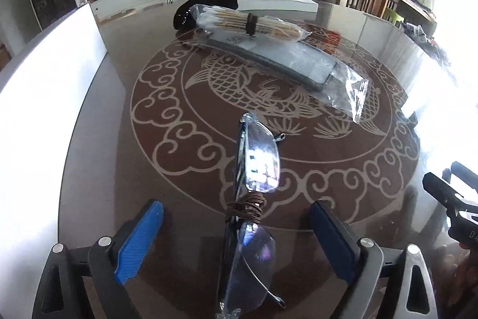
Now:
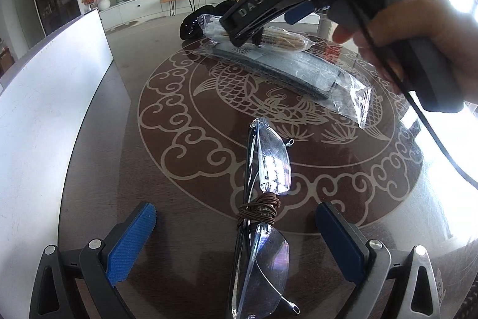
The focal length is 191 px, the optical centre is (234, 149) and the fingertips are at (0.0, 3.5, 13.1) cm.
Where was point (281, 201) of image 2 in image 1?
[267, 199]
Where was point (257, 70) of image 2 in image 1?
[250, 60]
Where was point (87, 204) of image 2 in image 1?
[85, 201]
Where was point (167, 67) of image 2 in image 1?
[160, 58]
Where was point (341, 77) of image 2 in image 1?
[337, 69]
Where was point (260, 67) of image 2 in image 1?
[253, 58]
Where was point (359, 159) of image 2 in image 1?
[352, 154]
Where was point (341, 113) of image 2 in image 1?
[335, 106]
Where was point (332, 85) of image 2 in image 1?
[328, 77]
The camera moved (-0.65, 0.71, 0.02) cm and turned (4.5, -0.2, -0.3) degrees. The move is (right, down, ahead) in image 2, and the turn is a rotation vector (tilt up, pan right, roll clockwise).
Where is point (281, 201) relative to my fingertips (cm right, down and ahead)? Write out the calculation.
In image 1: (267, 199)
Lens distortion: too large to triangulate
Estimated depth ≈ 11.7 cm
Right of the camera ≈ 3.0 cm
Down from the camera ≈ 3.3 cm
From the fingertips = (right, down, depth) − fingertips = (3.0, 3.3, 11.7) − (0.0, 3.5, 13.1) = (3.0, -0.2, -1.4) cm
Would closing now pinch that exact spot? maybe
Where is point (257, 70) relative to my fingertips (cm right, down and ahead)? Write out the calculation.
In image 1: (250, 60)
Lens distortion: small
Corrected for the turn = (250, 60) rotated by (-4.5, 0.2, 0.3) degrees = (251, 78)
Disparity in y = 78 − 70 = 8 px, too small to triangulate
Estimated depth ≈ 19.0 cm
Right of the camera ≈ 2.4 cm
Down from the camera ≈ -8.4 cm
From the fingertips = (right, down, depth) − fingertips = (2.4, -8.4, 19.0) − (0.0, 3.5, 13.1) = (2.4, -11.9, 5.9) cm
Would closing now pinch that exact spot? no
